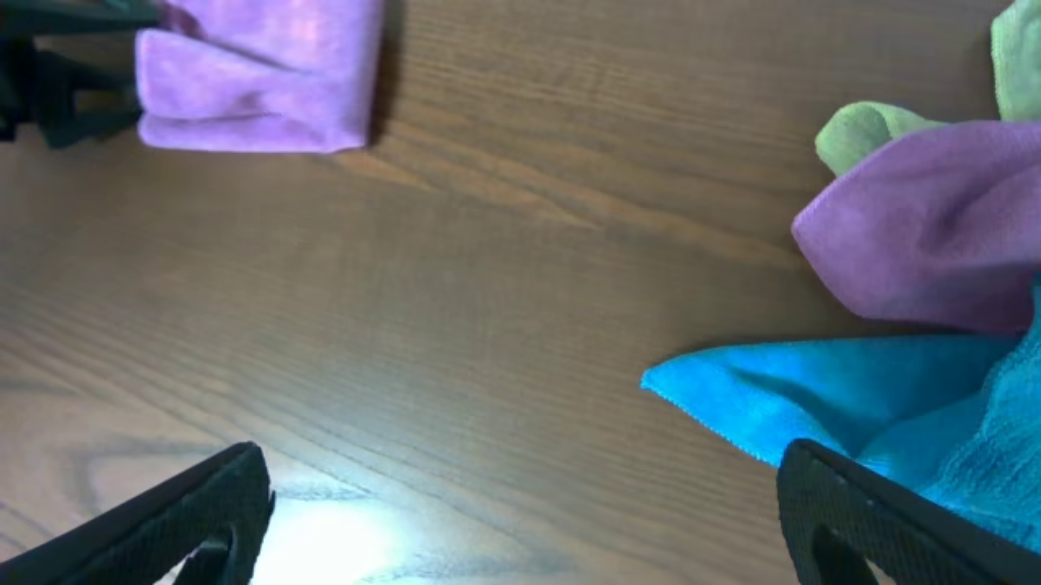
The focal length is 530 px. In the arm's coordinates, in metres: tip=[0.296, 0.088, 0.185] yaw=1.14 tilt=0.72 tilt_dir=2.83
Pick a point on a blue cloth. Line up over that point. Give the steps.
Blue cloth: at (919, 403)
Going straight down, the gripper lands at: (555, 457)
Error right in the image: about 0.179 m
Error up in the image: about 0.026 m
Image right, in the arm's axes = (cos(yaw), sin(yaw)) = (cos(1.14), sin(1.14)) = (0.418, 0.909)
Image up, in the arm's axes = (-sin(yaw), cos(yaw)) = (-0.909, 0.418)
Move = error right * image right + error up * image up = 0.179 * (0.418, 0.909) + 0.026 * (-0.909, 0.418) = (0.051, 0.174) m
New position = tip + move = (0.296, 0.088) + (0.051, 0.174) = (0.347, 0.262) m
Length of the move = sqrt(0.051^2 + 0.174^2) = 0.181 m
Lined up already (within 0.02 m)? 0.181 >= 0.02, so no
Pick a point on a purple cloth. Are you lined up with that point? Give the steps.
Purple cloth: at (254, 65)
Going straight down, the gripper lands at: (555, 457)
Error right in the image: about -0.182 m
Error up in the image: about 0.233 m
Image right, in the arm's axes = (cos(yaw), sin(yaw)) = (cos(1.14), sin(1.14)) = (0.418, 0.909)
Image up, in the arm's axes = (-sin(yaw), cos(yaw)) = (-0.909, 0.418)
Move = error right * image right + error up * image up = -0.182 * (0.418, 0.909) + 0.233 * (-0.909, 0.418) = (-0.288, -0.068) m
New position = tip + move = (0.296, 0.088) + (-0.288, -0.068) = (0.008, 0.020) m
Length of the move = sqrt((-0.288)^2 + (-0.068)^2) = 0.296 m
Lined up (within 0.02 m)? 0.296 >= 0.02, so no
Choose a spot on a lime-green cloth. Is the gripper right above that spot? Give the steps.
Lime-green cloth: at (869, 122)
Going straight down, the gripper lands at: (555, 457)
Error right in the image: about 0.179 m
Error up in the image: about 0.179 m
Image right, in the arm's axes = (cos(yaw), sin(yaw)) = (cos(1.14), sin(1.14)) = (0.418, 0.909)
Image up, in the arm's axes = (-sin(yaw), cos(yaw)) = (-0.909, 0.418)
Move = error right * image right + error up * image up = 0.179 * (0.418, 0.909) + 0.179 * (-0.909, 0.418) = (-0.088, 0.238) m
New position = tip + move = (0.296, 0.088) + (-0.088, 0.238) = (0.208, 0.326) m
Length of the move = sqrt((-0.088)^2 + 0.238^2) = 0.254 m
Lined up (within 0.02 m)? 0.254 >= 0.02, so no
